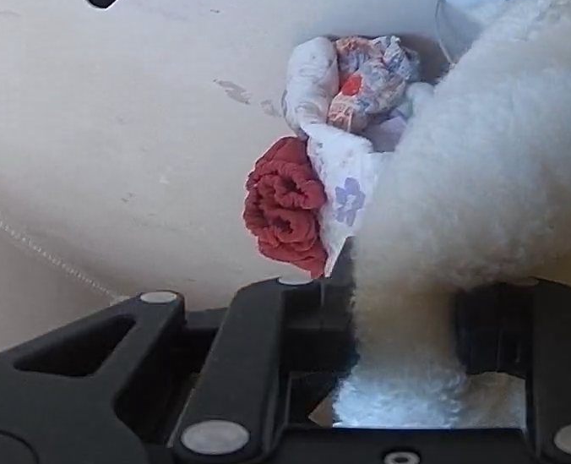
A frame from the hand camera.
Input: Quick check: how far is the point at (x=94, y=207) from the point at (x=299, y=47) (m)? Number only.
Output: 1.294
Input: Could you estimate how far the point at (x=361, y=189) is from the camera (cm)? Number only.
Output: 63.1
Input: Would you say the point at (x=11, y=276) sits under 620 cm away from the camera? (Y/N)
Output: Y
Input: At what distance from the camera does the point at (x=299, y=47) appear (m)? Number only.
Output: 0.772
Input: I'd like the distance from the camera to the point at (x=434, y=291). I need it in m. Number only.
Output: 0.097
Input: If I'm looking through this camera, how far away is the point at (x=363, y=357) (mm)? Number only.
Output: 99
